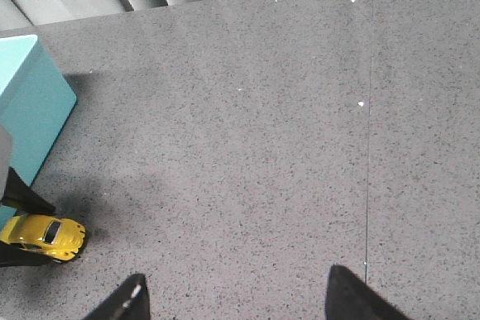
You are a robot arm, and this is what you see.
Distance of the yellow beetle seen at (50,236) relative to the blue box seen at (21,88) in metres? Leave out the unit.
0.188
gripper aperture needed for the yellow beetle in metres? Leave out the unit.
0.038
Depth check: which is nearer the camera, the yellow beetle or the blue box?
yellow beetle
